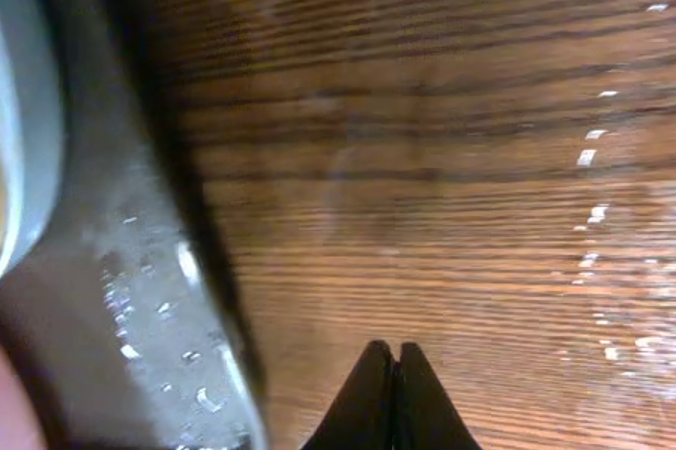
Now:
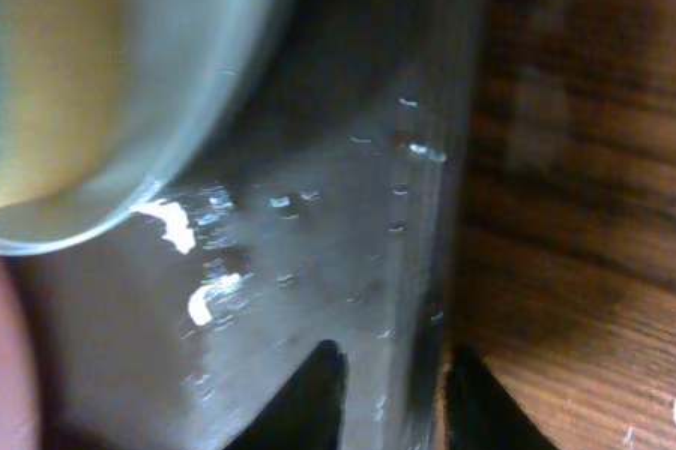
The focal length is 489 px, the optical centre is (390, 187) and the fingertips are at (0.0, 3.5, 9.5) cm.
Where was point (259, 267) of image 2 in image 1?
[127, 262]
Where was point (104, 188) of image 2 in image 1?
[1, 232]
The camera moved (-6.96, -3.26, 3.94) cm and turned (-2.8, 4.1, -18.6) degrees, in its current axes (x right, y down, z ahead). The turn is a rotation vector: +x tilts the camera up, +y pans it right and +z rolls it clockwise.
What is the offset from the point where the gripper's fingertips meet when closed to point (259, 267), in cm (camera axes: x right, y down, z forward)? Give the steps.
Match in image 1: (127, 262)
Lens distortion: small
Without the rotation = (127, 262) rotated by (2.8, -4.1, 18.6) degrees = (74, 144)
Parallax in x = 74 - 259 = -185 px
Pixels from centre = 74 - 390 = -316 px
Depth = (focal length × move right - pixels from centre × move ahead) / parallax = (489 × (-6.96) - (-316) × 3.94) / (-185) = (-3403.44 - (-1245.04)) / (-185) = -2158.4 / (-185) = 11.7 cm
Right of the camera = (x - centre x) × depth / focal length = (259 - 390) × 11.7 / 489 = -3.1 cm
Down from the camera = (y - centre y) × depth / focal length = (267 - 187) × 11.7 / 489 = 1.9 cm
Offset = (right, down, depth) - fingertips = (-3.1, 1.9, 11.7) - (0.0, 3.5, 9.5) = (-3.1, -1.6, 2.2) cm
If I closed now, would that point be between the fingertips? no
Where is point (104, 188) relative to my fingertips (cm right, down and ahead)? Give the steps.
Match in image 1: (1, 232)
Lens distortion: small
Without the rotation = (1, 232) rotated by (2.8, -4.1, 18.6) degrees = (-50, 70)
Parallax in x = -50 - 104 = -154 px
Pixels from centre = -50 - 390 = -440 px
Depth = (focal length × move right - pixels from centre × move ahead) / parallax = (489 × (-6.96) - (-440) × 3.94) / (-154) = (-3403.44 - (-1733.6)) / (-154) = -1669.84 / (-154) = 10.8 cm
Right of the camera = (x - centre x) × depth / focal length = (104 - 390) × 10.8 / 489 = -6.3 cm
Down from the camera = (y - centre y) × depth / focal length = (188 - 187) × 10.8 / 489 = 0.0 cm
Offset = (right, down, depth) - fingertips = (-6.3, 0.0, 10.8) - (0.0, 3.5, 9.5) = (-6.3, -3.5, 1.3) cm
If I closed now, would that point be between the fingertips? no
